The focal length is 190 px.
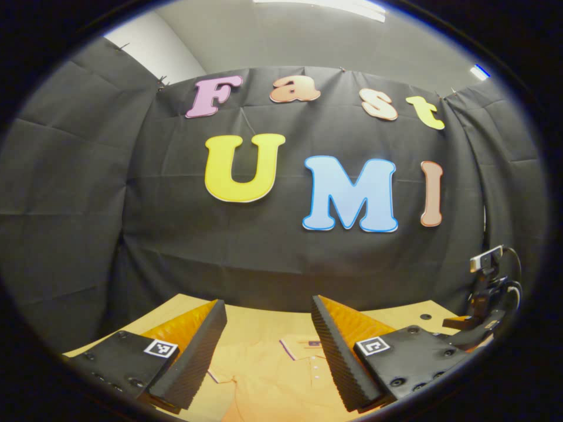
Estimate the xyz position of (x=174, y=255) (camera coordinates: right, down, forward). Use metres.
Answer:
(-0.456, 0.215, 0.689)

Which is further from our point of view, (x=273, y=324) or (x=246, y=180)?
(x=246, y=180)

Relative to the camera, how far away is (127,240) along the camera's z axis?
2.344 feet

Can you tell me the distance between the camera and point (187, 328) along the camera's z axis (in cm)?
8.6

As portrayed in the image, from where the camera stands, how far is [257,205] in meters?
0.695

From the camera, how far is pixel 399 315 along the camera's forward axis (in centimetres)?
51.8

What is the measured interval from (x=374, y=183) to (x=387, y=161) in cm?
13.7

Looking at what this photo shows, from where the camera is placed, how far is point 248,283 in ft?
2.154

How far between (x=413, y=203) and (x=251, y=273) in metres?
0.736

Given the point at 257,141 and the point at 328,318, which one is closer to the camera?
the point at 328,318

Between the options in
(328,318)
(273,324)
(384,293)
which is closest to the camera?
(328,318)

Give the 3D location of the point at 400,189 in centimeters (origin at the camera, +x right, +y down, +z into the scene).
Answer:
(49.4, -10.1, 65.8)

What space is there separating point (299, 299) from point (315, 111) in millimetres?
904

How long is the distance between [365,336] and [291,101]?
96.6 cm

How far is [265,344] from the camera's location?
15.47 inches

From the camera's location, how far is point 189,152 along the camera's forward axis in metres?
0.757

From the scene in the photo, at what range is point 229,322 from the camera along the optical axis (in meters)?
0.491

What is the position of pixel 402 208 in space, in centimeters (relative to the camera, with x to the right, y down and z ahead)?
(49.1, -1.2, 65.1)

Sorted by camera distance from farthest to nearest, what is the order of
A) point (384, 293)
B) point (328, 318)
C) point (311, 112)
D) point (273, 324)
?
point (311, 112) > point (384, 293) > point (273, 324) > point (328, 318)

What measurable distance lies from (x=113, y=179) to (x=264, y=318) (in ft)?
3.390

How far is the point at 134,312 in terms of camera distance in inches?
26.52

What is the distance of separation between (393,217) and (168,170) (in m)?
1.014
